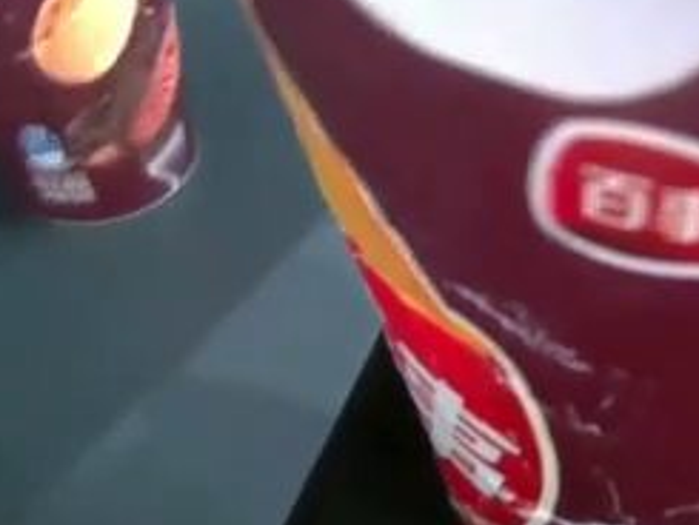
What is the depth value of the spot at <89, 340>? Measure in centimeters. 32.5 centimeters
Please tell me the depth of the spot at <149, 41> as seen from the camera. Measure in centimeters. 30.9 centimeters
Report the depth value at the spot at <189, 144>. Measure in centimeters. 35.8 centimeters
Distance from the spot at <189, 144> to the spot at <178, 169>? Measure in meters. 0.010 meters
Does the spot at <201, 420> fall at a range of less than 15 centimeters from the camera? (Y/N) N
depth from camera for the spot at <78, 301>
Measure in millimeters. 334 millimeters
